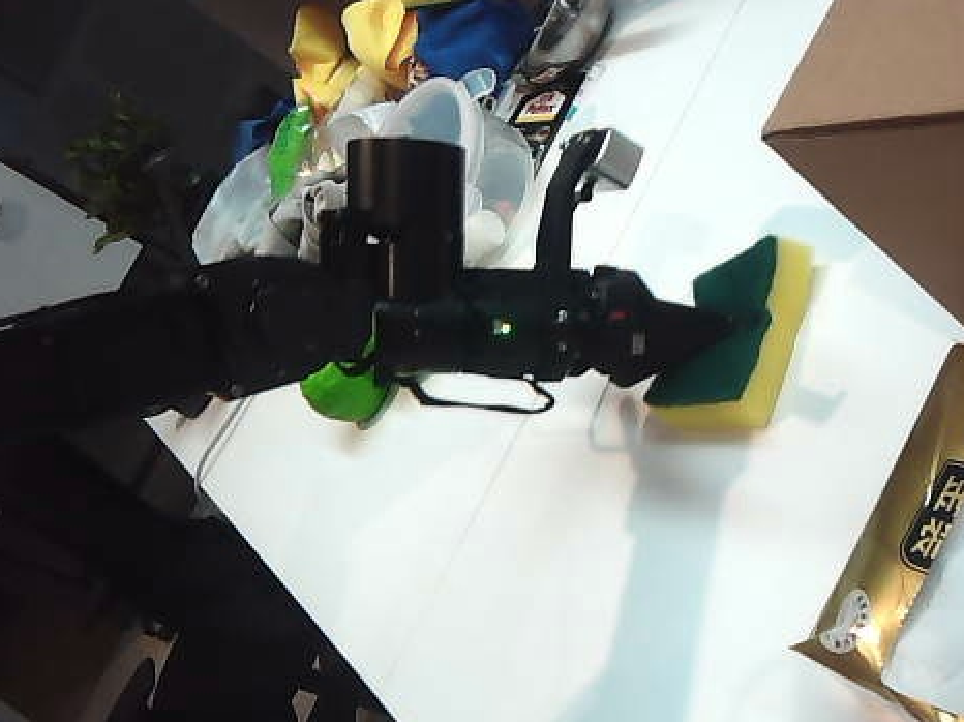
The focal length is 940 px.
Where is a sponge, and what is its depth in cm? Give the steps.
Location: (766, 350)
Edges: (697, 431), (781, 238)
Size in pixels = sqrt((781 - 697)^2 + (431 - 238)^2) = 210 px
Physical size: about 11.2 cm
Depth = focal length * physical size / size in pixels = 940 * 11.2 / 210 = 50.1 cm
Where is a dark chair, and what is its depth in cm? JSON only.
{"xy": [168, 683], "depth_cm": 178.6}
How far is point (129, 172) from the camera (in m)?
1.512
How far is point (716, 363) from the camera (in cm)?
50.8
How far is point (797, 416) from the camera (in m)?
0.481
